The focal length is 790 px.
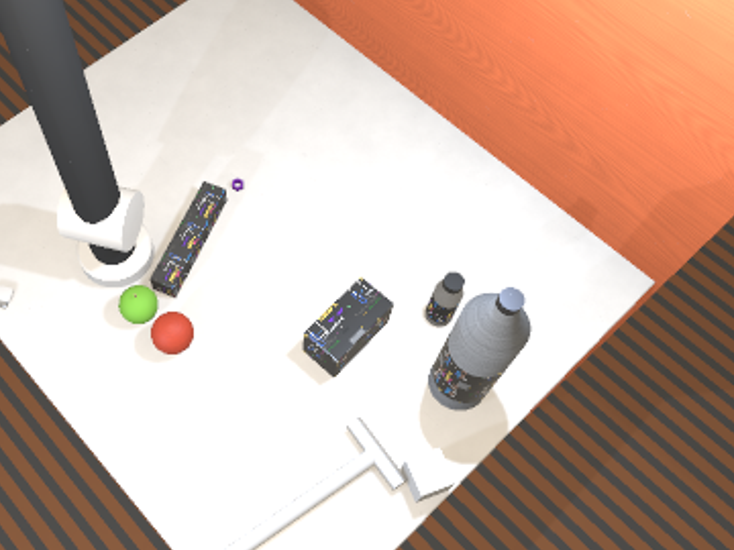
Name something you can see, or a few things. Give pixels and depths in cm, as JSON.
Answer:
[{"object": "ball", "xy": [172, 333], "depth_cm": 115.1}, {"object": "bottle", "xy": [480, 349], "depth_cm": 100.8}, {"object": "cube", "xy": [427, 475], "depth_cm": 111.5}, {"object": "box", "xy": [188, 239], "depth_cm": 125.1}]

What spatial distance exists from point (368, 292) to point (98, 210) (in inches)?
16.39

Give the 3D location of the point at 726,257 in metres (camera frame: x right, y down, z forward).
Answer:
(0.953, -0.046, 2.303)

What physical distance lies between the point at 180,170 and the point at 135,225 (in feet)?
0.724

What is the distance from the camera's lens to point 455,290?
3.830 ft

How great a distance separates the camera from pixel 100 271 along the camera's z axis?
1213 millimetres

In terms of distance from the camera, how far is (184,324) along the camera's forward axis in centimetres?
116.5

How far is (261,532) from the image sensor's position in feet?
3.542

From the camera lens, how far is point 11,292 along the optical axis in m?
1.208

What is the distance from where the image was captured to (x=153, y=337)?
1159mm

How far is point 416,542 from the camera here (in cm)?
187.0

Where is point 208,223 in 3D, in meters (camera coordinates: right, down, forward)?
(-0.265, -0.085, 1.275)

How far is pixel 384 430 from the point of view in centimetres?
119.0

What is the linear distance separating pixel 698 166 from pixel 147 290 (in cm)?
80.0
